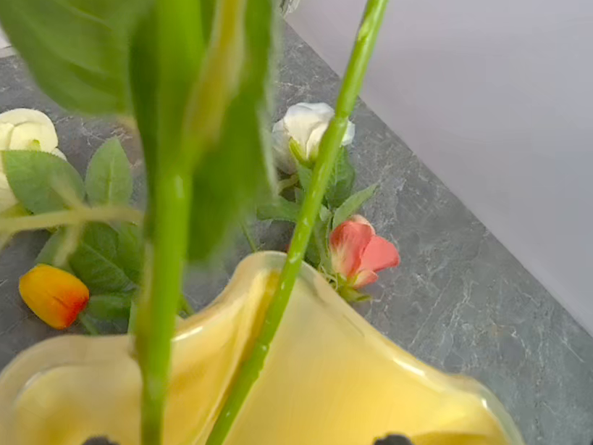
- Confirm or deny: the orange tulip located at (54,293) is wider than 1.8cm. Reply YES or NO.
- YES
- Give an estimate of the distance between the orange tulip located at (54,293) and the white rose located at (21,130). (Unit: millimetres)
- ~118mm
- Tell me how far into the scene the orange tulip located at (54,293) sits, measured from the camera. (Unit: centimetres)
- ~32cm
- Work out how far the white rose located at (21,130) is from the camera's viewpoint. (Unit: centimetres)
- ~36cm
